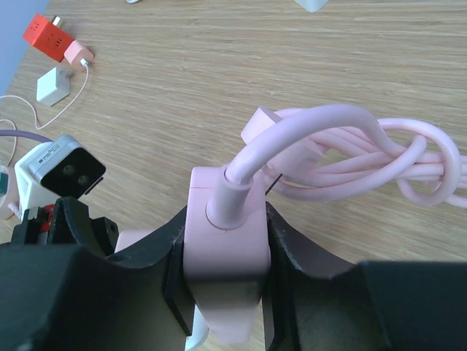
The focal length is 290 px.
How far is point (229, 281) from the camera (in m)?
0.096
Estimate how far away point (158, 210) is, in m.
0.382
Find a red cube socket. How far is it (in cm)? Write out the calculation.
Location: (44, 36)
Edges: (40, 50), (56, 26)
Size in the image = √((56 - 40)² + (50 - 26)²) = 29 px
Actual size ≈ 5.5 cm
Distance from the camera = focal length · actual size / size in the image = 290 · 5.5 / 29 = 55.0 cm
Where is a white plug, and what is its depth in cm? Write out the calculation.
Location: (54, 83)
Edges: (53, 69), (53, 104)
Size in the image = 104 - 69 = 35 px
Actual size ≈ 6.7 cm
Distance from the camera = focal length · actual size / size in the image = 290 · 6.7 / 35 = 55.5 cm
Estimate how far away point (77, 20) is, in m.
0.605
